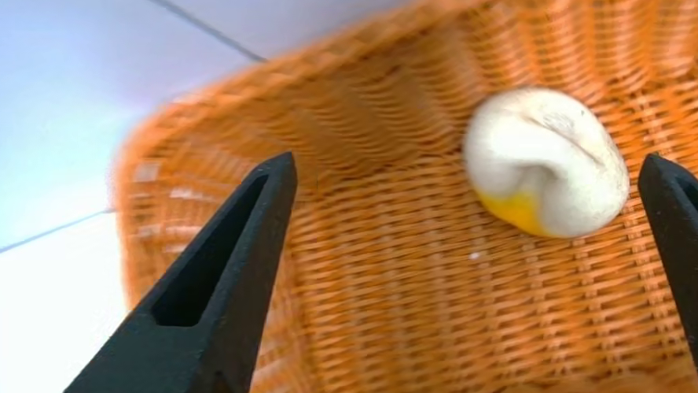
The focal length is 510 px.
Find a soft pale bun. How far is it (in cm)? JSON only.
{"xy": [545, 161], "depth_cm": 19.1}
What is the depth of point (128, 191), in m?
0.221
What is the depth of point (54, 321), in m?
0.345
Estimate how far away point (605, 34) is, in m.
0.207
